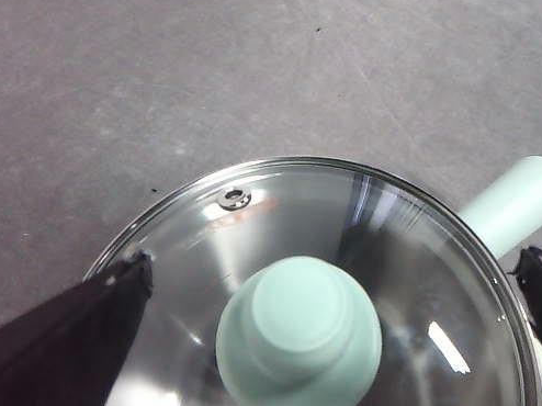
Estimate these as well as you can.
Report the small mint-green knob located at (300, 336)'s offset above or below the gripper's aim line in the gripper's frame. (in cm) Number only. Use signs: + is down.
+2.2
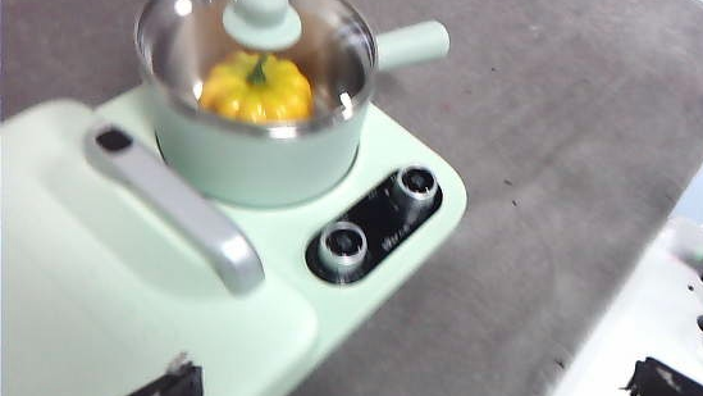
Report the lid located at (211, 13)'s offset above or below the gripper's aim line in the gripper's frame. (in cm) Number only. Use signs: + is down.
-7.6
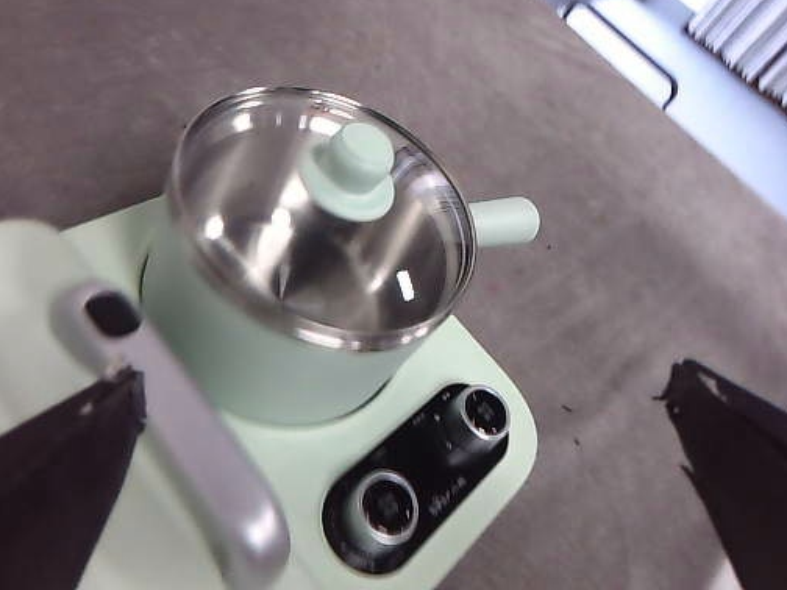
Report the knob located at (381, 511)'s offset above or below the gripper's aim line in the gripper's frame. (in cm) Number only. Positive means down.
+18.0
